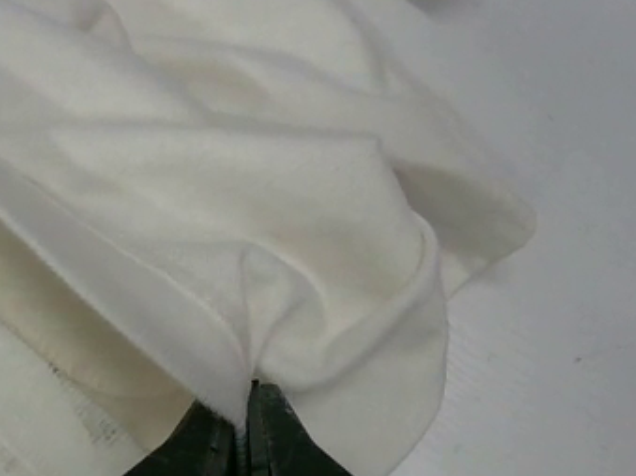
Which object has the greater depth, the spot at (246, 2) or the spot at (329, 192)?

The spot at (246, 2) sits farther back.

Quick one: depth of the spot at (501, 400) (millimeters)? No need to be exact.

281 mm, roughly.

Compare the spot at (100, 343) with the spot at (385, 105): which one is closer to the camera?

The nearer one is the spot at (100, 343).

